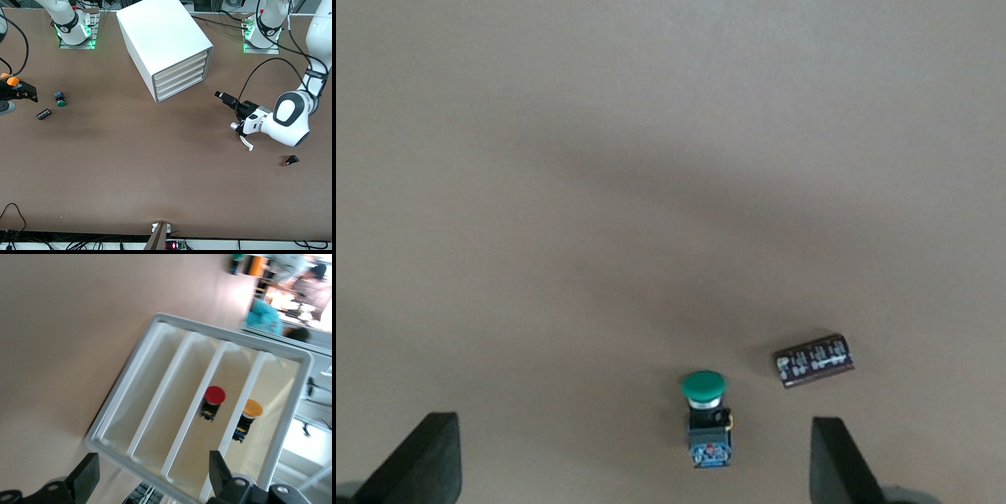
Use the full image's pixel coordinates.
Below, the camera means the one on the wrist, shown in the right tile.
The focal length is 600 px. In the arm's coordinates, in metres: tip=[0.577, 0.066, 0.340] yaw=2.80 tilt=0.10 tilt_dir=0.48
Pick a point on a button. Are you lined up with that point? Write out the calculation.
Button: at (705, 423)
Spot straight below the gripper: (691, 209)
Offset right in the image ≈ 0.012 m
Offset up in the image ≈ -0.182 m
Image right, in the arm's axes = (cos(yaw), sin(yaw)) = (cos(2.80), sin(2.80)) = (-0.942, 0.335)
Image up, in the arm's axes = (-sin(yaw), cos(yaw)) = (-0.335, -0.942)
Move = offset right × image right + offset up × image up = 0.012 × (-0.942, 0.335) + (-0.182) × (-0.335, -0.942) = (0.050, 0.175) m
New position = tip + move = (0.577, 0.066) + (0.050, 0.175) = (0.627, 0.241) m
Length of the move = √(0.050² + 0.175²) = 0.182 m
Lined up (within 0.02 m)? 0.182 ≥ 0.02, so no
